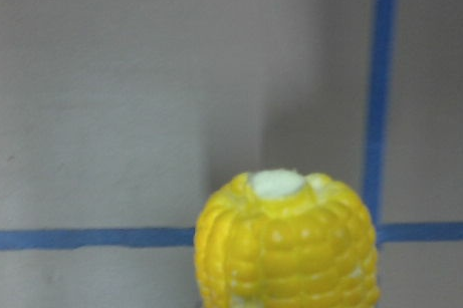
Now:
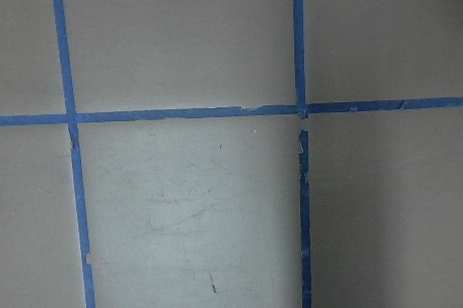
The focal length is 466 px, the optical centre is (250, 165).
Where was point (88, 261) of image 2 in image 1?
out of view
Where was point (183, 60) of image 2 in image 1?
[125, 127]
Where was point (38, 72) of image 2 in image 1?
out of view
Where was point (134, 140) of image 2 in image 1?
[19, 286]
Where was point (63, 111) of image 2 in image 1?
out of view
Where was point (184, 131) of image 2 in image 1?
[125, 270]
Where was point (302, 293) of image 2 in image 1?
out of view
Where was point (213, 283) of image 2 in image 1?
out of view
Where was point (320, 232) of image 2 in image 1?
out of view
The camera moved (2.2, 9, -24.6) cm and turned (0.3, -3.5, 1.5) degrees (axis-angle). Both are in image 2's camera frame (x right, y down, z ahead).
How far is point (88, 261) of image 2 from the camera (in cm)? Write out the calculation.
In image 1: out of view, so can't triangulate
Depth: about 50.8 cm
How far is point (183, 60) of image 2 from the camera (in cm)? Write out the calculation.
In image 1: (125, 127)
Lens distortion: small
Without the rotation = (125, 127) rotated by (-0.3, 3.5, -1.5) degrees = (154, 133)
Shift in y = 133 - 60 = 73 px
Pixels from centre = 133 - 165 = -32 px
Depth = (focal length * move down - pixels from centre * move ahead) / shift = (466 * 9 - (-32) * (-24.6)) / 73 = (4194 - 787.2) / 73 = 3406.8 / 73 = 46.7 cm
